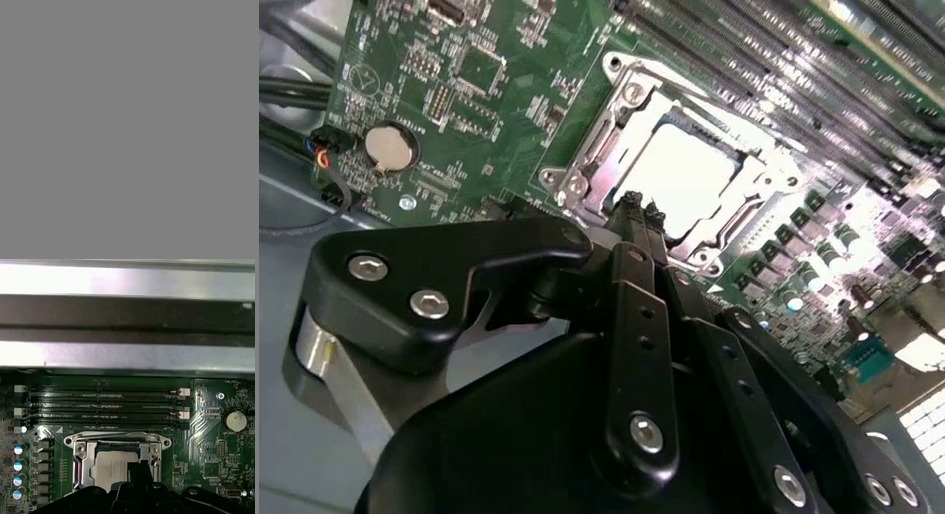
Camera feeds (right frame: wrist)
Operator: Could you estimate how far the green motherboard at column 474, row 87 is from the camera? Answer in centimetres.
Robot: 17.4 cm
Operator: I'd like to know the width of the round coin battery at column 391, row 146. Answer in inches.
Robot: 0.9 in
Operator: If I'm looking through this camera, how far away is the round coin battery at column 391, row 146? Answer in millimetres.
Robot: 182 mm
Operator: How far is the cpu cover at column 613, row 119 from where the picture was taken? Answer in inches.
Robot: 6.8 in
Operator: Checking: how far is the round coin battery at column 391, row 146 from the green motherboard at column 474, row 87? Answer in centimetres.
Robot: 4.5 cm
